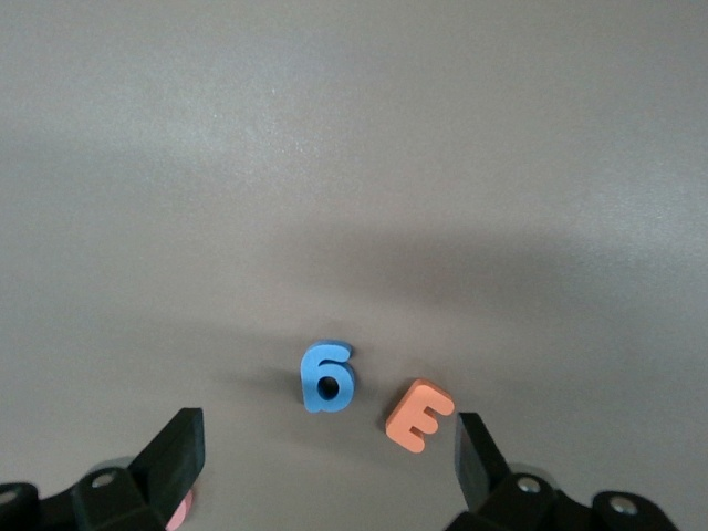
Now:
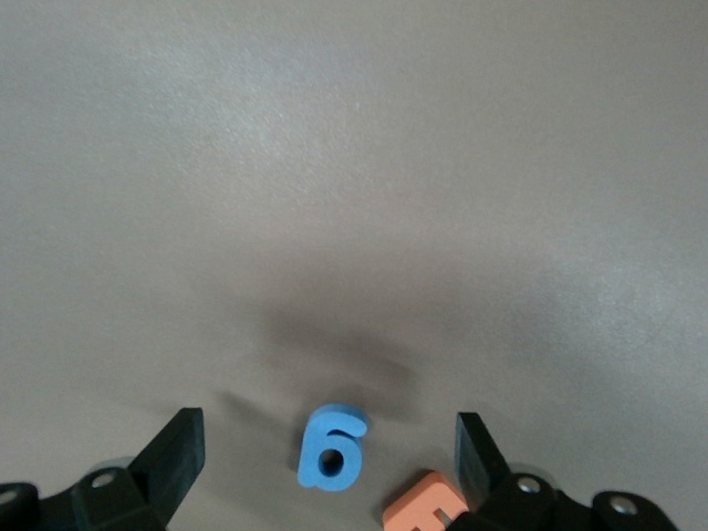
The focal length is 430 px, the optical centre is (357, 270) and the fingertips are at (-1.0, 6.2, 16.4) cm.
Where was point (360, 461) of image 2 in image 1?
[351, 381]
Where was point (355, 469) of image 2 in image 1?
[349, 388]
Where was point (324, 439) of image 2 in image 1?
[317, 370]
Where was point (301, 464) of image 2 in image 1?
[304, 394]
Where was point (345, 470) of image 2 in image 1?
[341, 391]
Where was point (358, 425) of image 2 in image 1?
[342, 352]
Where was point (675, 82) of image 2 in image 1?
out of view
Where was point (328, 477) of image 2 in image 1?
[329, 400]
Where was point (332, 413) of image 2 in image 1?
[318, 346]
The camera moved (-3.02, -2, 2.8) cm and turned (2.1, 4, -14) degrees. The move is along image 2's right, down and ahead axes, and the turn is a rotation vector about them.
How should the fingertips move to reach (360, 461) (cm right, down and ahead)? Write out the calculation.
In image 1: (351, 381)
Lens distortion: small
Without the rotation = (351, 381) rotated by (-2.1, -4, 14) degrees = (292, 390)
Disparity in y = 390 - 461 = -71 px
Pixels from centre = 390 - 270 = 120 px
Depth = (focal length * move down - pixels from centre * move ahead) / disparity = (430 * (-2) - 120 * 2.8) / (-71) = (-860 - 336) / (-71) = -1196 / (-71) = 16.8 cm
Right of the camera = (x - centre x) * depth / focal length = (360 - 357) * 16.8 / 430 = 0.1 cm
Down from the camera = (y - centre y) * depth / focal length = (461 - 270) * 16.8 / 430 = 7.5 cm
Offset = (right, down, depth) - fingertips = (0.1, 7.5, 16.8) - (-1.0, 6.2, 16.4) = (1.1, 1.3, 0.4) cm
Would closing now pinch that exact spot? maybe
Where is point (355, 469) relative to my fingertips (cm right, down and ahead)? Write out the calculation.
In image 1: (349, 388)
Lens distortion: small
Without the rotation = (349, 388) rotated by (-2.1, -4, 14) degrees = (288, 397)
Disparity in y = 397 - 469 = -72 px
Pixels from centre = 397 - 270 = 127 px
Depth = (focal length * move down - pixels from centre * move ahead) / disparity = (430 * (-2) - 127 * 2.8) / (-72) = (-860 - 355.6) / (-72) = -1215.6 / (-72) = 16.9 cm
Right of the camera = (x - centre x) * depth / focal length = (355 - 357) * 16.9 / 430 = -0.1 cm
Down from the camera = (y - centre y) * depth / focal length = (469 - 270) * 16.9 / 430 = 7.8 cm
Offset = (right, down, depth) - fingertips = (-0.1, 7.8, 16.9) - (-1.0, 6.2, 16.4) = (0.9, 1.6, 0.5) cm
Would closing now pinch that exact spot? maybe
